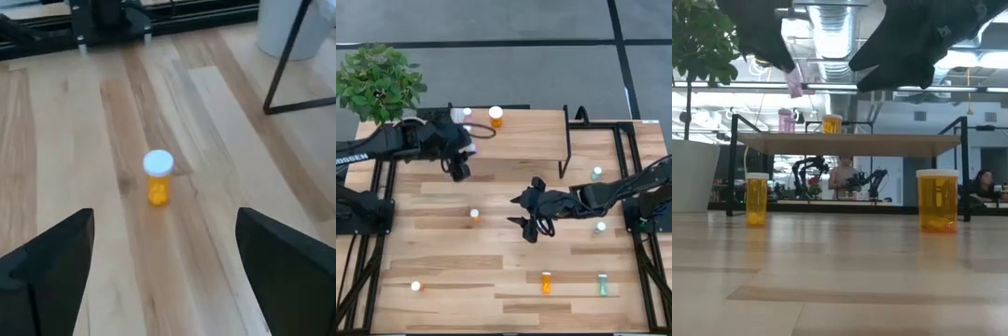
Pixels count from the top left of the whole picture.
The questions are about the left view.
[INFO] depth at the small orange bottle at (157, 177): 272 mm
